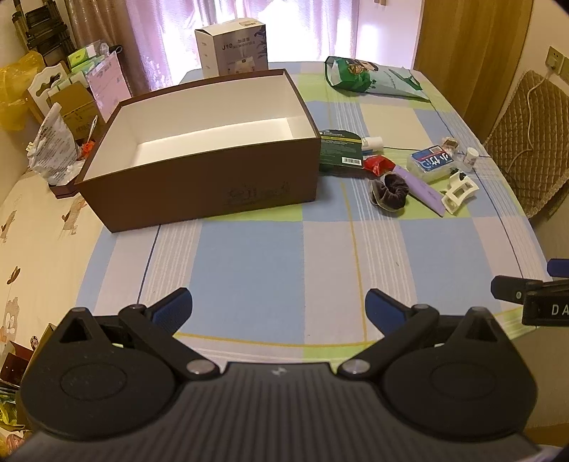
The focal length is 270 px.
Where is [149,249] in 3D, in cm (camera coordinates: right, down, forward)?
(-19.2, 3.4, 35.8)

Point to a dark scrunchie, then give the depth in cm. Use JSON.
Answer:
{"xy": [389, 189], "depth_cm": 38.3}

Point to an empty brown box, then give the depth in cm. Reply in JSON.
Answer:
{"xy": [198, 184], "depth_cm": 33.3}

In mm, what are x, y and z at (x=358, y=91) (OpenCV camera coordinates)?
(204, -347, 598)

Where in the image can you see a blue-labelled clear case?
[432, 162]

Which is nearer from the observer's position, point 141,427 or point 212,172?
point 141,427

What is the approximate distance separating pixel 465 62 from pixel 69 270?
1541 millimetres

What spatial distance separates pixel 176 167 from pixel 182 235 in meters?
0.11

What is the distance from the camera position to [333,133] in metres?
0.46

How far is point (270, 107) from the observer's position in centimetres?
50.8

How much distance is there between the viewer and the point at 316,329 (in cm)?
28.6

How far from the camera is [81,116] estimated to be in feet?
2.93

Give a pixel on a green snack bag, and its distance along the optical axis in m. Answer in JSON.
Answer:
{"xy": [370, 77], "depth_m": 0.557}

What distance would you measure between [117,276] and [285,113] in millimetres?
444

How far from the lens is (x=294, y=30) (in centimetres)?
127.3

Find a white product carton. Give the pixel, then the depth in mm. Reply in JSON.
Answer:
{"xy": [233, 47], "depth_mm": 490}

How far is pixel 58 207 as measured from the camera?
81.7cm

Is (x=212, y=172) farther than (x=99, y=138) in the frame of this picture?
No

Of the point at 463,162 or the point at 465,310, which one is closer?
the point at 465,310

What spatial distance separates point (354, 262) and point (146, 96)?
1.575 feet

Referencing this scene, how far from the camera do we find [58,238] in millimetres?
723

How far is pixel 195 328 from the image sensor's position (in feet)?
0.95

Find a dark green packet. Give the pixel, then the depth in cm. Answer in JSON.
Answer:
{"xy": [339, 149], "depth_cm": 42.8}
